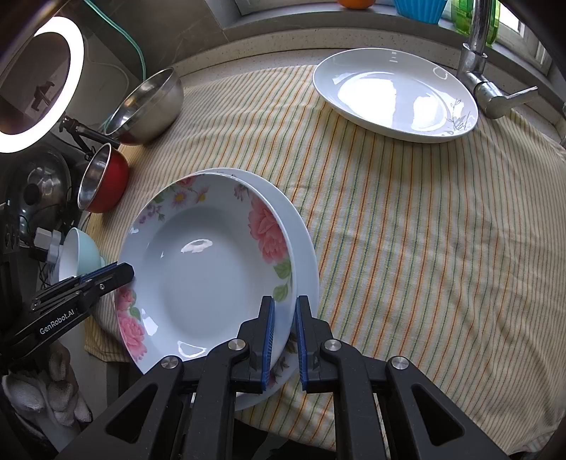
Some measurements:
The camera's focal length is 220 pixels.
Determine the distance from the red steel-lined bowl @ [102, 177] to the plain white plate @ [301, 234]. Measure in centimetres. Measured in 3D, the distance from the red steel-lined bowl @ [102, 177] to the plain white plate @ [301, 234] is 27 cm.
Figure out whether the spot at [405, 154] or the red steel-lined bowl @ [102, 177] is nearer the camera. Between the red steel-lined bowl @ [102, 177] and the spot at [405, 154], the lens is nearest to the spot at [405, 154].
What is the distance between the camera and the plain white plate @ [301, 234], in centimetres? The z-distance from the camera to the plain white plate @ [301, 234] is 14 cm.
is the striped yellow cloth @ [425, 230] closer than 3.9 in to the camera no
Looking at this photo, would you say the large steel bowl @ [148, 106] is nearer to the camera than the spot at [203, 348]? no
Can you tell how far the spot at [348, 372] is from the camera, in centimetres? The spot at [348, 372] lies at roughly 6 cm from the camera.
